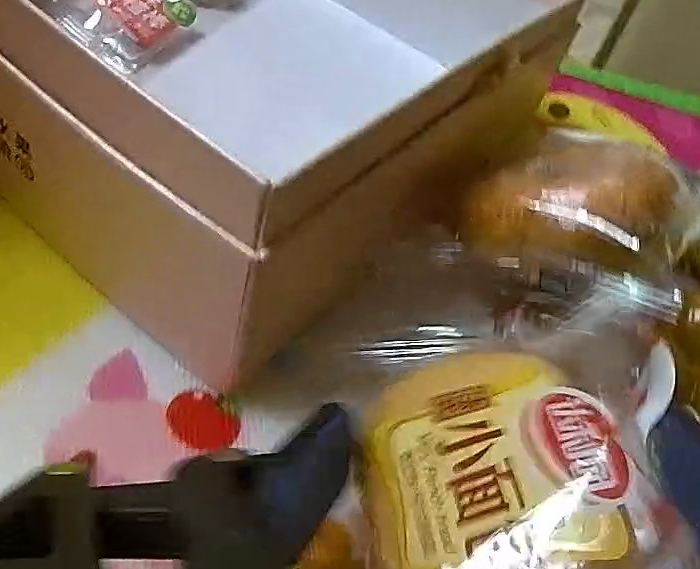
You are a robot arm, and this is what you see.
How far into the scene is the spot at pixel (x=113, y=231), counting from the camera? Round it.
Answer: 17 centimetres.
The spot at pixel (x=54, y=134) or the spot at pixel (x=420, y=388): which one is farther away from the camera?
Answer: The spot at pixel (x=54, y=134).
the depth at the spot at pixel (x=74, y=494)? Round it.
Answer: 8 centimetres.
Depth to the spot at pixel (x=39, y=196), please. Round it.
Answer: 18 centimetres.
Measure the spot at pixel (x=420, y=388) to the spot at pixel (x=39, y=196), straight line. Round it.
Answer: 11 centimetres.
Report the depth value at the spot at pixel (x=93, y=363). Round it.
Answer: 18 centimetres.
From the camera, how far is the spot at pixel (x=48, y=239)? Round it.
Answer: 19 centimetres.
